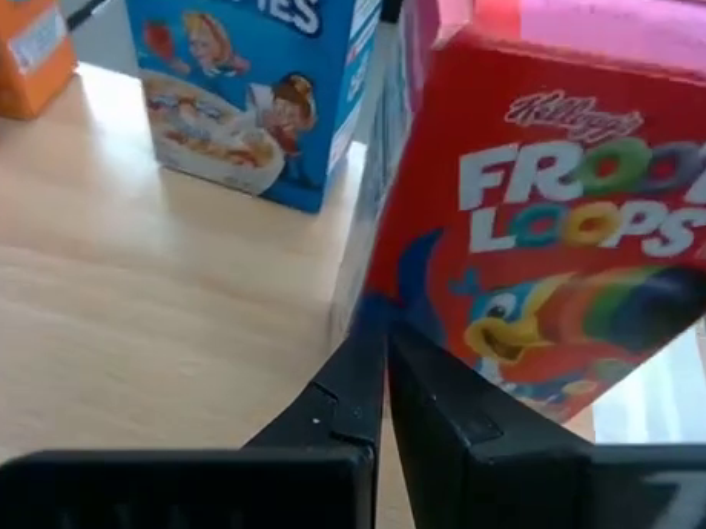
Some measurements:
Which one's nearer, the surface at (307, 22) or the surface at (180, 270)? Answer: surface at (307, 22)
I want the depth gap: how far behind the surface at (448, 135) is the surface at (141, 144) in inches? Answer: 5.6
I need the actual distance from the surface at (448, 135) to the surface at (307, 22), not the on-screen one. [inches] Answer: 3.6
